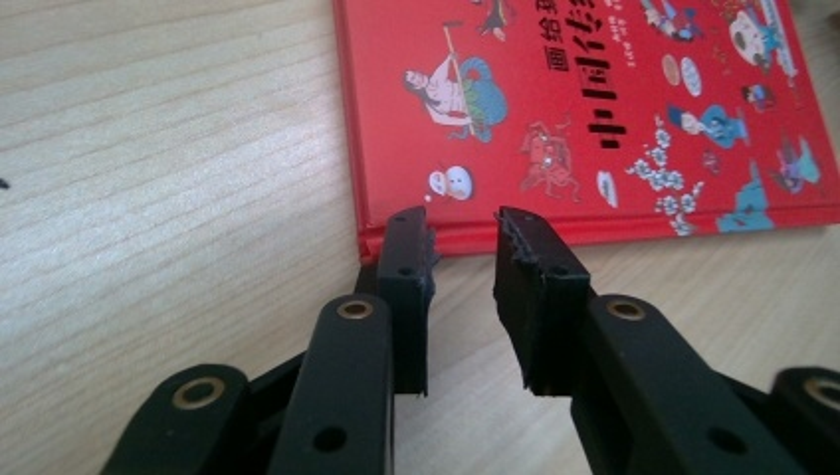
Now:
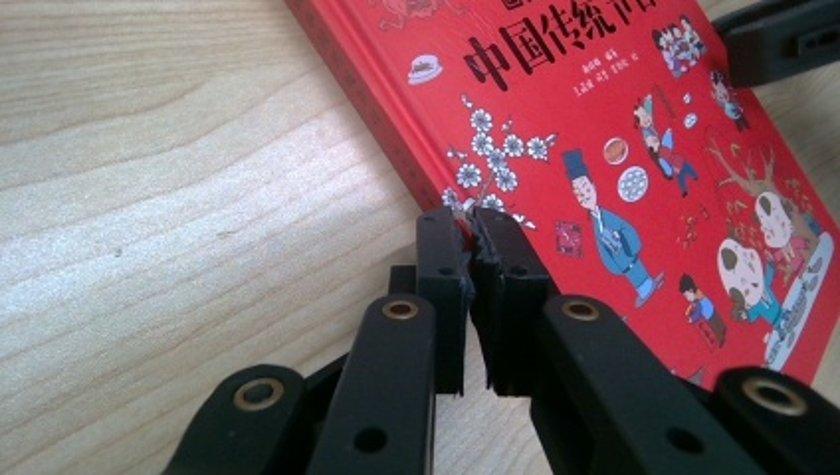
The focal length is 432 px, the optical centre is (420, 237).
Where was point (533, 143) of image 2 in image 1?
out of view
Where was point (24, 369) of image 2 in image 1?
[211, 100]
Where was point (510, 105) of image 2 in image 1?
out of view
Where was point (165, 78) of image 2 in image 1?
out of view
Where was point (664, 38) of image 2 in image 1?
out of view
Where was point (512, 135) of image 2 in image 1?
out of view
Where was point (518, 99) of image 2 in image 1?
out of view
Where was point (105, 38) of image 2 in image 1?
out of view
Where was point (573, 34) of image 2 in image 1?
out of view
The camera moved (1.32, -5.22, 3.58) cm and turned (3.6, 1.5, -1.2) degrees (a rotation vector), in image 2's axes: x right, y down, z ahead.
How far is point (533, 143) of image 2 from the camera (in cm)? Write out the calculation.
Same point in image 1: out of view, so can't triangulate
Depth by eye ≈ 11.5 cm
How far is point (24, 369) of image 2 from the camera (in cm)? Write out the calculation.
Same point in image 1: (211, 100)
Lens distortion: small
Corrected for the turn = (211, 100) rotated by (-3.6, -1.5, 1.2) degrees = (203, 123)
Parallax in y = 123 - 369 = -246 px
Pixels from centre = 123 - 237 = -114 px
Depth = (focal length * move down - pixels from centre * move ahead) / parallax = (432 * (-5.22) - (-114) * 3.58) / (-246) = (-2255.04 - (-408.12)) / (-246) = -1846.92 / (-246) = 7.5 cm
